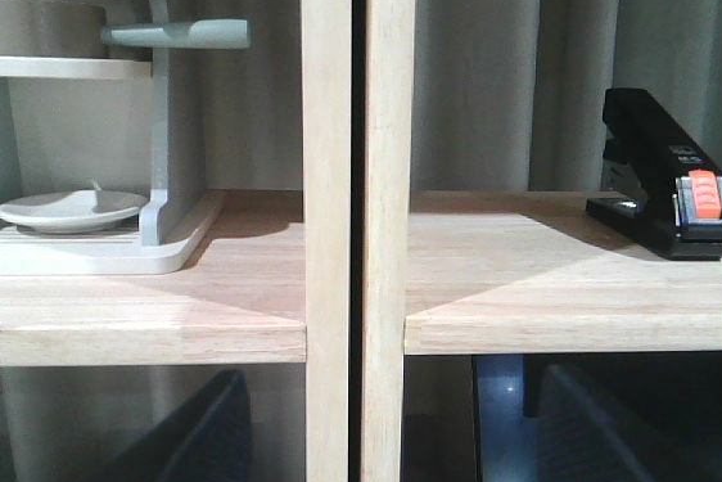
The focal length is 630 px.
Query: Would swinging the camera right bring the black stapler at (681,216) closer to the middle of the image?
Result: Yes
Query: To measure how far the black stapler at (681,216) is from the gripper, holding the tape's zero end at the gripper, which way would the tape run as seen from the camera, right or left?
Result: Right
